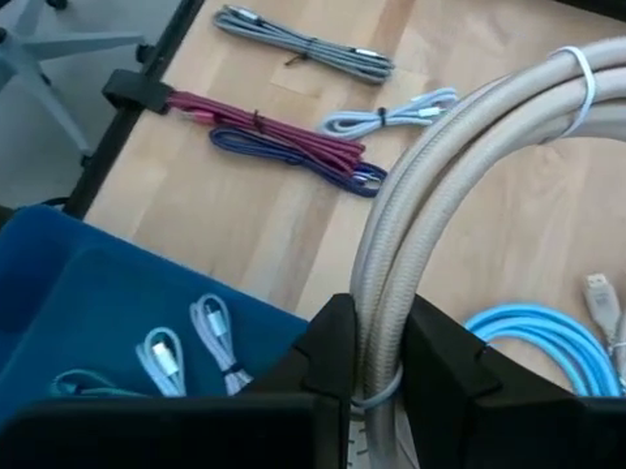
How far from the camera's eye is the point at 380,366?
90mm

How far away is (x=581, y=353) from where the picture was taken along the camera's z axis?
297 millimetres

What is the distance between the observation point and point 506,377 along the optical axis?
6.2 centimetres

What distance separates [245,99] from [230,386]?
23.5 centimetres

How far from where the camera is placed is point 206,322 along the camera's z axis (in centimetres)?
29.2

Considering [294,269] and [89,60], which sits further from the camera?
[89,60]

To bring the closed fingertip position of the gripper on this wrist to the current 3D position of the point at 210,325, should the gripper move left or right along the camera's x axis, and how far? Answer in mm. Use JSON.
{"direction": "left", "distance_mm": 85}

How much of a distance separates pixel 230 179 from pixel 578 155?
0.967 feet

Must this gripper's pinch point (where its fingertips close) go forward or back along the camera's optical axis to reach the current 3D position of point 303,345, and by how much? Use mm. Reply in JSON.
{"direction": "back", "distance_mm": 35}

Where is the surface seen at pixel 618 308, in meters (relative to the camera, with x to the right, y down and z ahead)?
(0.231, 0.056, 0.308)

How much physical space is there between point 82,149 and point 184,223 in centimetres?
109.9

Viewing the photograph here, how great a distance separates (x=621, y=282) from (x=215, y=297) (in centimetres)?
31.0

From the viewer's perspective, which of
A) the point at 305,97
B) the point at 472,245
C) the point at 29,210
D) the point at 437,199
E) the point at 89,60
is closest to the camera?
the point at 437,199

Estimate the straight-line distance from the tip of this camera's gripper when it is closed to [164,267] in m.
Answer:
0.21

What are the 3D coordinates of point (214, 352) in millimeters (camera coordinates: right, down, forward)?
(-67, 80, 290)

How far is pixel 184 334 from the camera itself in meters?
0.31

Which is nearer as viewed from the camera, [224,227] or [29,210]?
[29,210]

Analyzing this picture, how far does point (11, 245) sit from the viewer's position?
10.91 inches

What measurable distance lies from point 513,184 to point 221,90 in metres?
0.26

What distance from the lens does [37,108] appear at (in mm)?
1338

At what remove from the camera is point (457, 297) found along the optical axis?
1.047ft

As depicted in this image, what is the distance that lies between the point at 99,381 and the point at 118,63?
1.35m

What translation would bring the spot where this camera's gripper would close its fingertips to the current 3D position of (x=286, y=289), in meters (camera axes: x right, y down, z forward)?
(-0.035, 0.023, 0.214)

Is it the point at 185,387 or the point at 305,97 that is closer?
the point at 185,387

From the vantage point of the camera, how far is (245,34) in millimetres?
379

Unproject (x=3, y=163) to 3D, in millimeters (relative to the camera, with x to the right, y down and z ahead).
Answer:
(-921, -211, 1287)

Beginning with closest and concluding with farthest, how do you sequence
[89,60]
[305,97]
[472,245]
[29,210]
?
[29,210] < [472,245] < [305,97] < [89,60]
